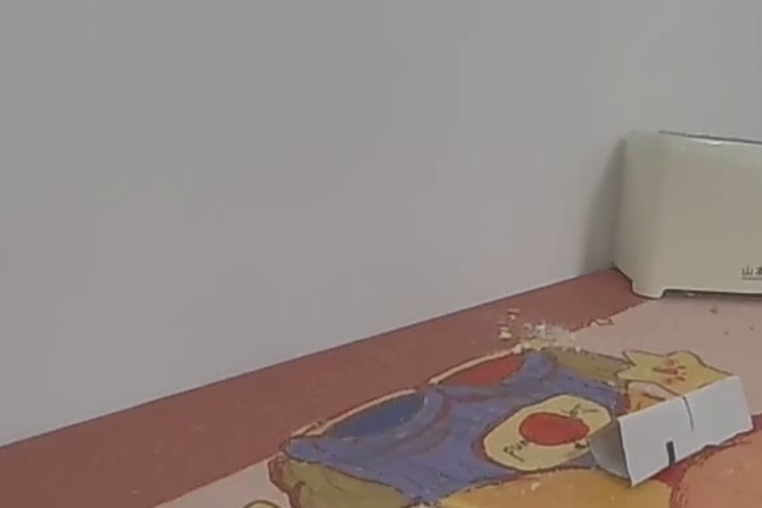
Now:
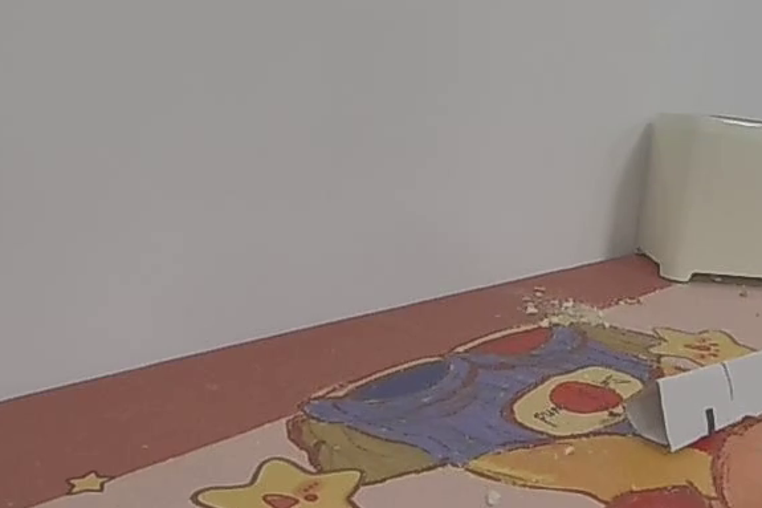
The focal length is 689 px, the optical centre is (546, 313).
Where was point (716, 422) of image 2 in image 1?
[676, 454]
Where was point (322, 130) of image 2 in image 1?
[296, 171]
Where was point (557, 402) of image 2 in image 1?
[526, 435]
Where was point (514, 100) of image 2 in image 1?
[485, 127]
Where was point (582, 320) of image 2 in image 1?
[553, 344]
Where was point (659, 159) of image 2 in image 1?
[632, 175]
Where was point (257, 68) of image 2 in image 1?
[230, 115]
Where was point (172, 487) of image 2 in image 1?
out of view
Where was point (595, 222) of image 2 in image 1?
[570, 237]
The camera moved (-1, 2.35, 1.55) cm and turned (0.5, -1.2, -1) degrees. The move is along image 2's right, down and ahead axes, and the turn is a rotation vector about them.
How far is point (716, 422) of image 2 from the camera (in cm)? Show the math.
Match in image 1: (676, 454)
Lens distortion: small
Without the rotation = (676, 454) rotated by (-0.5, 1.2, 1) degrees = (689, 463)
Parallax in y = 463 - 422 = 41 px
Pixels from centre = 463 - 313 = 150 px
Depth = (focal length * move down - pixels from centre * move ahead) / parallax = (689 * 2.35 - 150 * 1.55) / 41 = (1619.15 - 232.5) / 41 = 1386.65 / 41 = 33.8 cm
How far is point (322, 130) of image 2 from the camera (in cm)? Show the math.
Match in image 1: (296, 171)
Lens distortion: too large to triangulate
Depth ~ 40.3 cm
